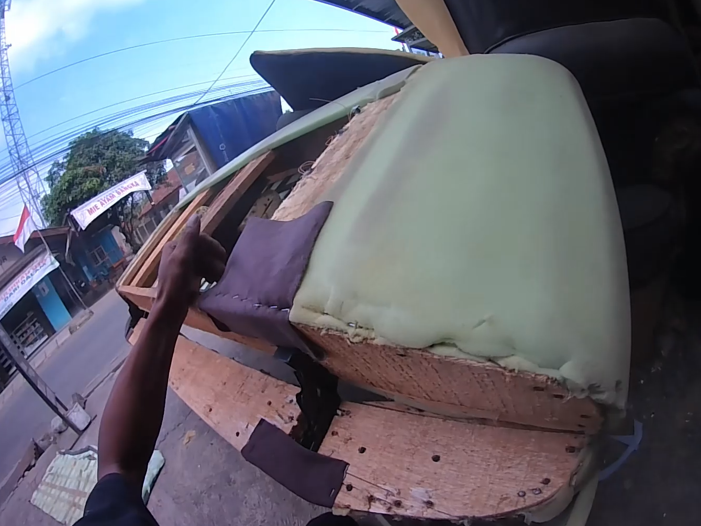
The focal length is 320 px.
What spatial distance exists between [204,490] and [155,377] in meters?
0.938

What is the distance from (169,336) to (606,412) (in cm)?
45.1

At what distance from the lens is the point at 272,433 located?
14.33 inches

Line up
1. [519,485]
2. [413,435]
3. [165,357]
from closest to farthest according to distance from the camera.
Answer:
[519,485]
[413,435]
[165,357]

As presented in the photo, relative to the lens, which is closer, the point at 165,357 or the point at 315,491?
the point at 315,491

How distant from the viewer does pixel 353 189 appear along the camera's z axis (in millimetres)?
300

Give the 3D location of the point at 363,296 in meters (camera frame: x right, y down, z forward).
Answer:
(0.008, 0.022, 0.214)

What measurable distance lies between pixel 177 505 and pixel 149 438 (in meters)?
0.954

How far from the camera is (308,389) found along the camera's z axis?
327 millimetres

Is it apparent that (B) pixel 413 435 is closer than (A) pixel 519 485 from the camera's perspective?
No

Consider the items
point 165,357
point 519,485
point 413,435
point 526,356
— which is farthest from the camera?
point 165,357

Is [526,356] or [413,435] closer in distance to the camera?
[526,356]

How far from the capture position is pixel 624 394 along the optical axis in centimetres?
12.9

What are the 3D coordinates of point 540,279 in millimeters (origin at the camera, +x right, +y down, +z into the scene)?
(112, 8, 166)

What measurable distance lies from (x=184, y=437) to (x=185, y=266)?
4.198 feet

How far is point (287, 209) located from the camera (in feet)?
1.312

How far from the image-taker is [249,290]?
299 mm

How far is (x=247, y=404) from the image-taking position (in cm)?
42.8

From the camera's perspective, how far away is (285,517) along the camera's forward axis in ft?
2.355

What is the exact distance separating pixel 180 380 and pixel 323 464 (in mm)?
442

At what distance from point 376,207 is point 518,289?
13.5cm

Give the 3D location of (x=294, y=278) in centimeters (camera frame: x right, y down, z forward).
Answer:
(-4.5, 1.2, 25.6)

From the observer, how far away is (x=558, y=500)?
155mm
